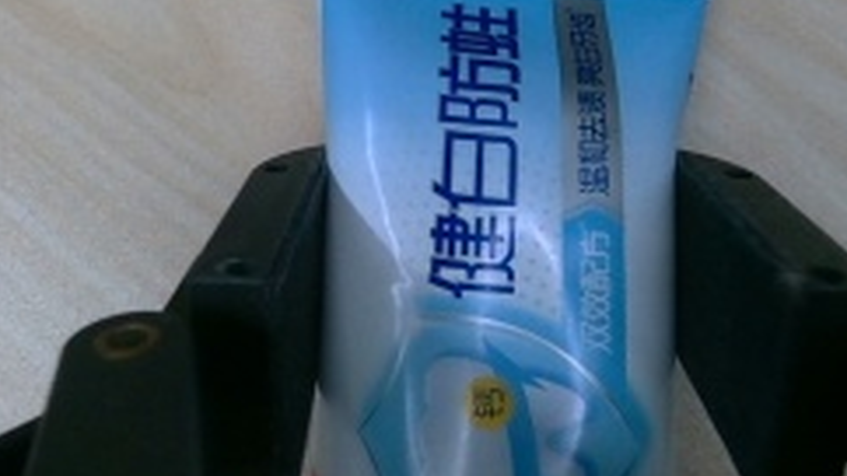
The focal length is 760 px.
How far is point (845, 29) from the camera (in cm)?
11.8
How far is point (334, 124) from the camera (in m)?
0.086
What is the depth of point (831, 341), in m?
0.066
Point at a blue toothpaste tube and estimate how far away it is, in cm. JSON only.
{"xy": [512, 22], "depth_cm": 10.4}
